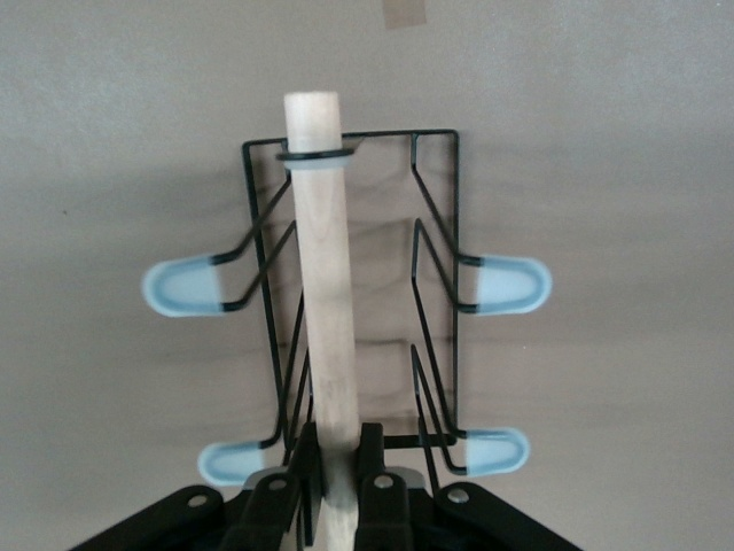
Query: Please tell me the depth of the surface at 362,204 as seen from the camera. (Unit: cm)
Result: 28.5 cm.
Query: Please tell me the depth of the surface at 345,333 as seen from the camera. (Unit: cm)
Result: 13.1 cm.
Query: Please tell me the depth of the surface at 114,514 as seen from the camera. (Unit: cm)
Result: 37.3 cm.
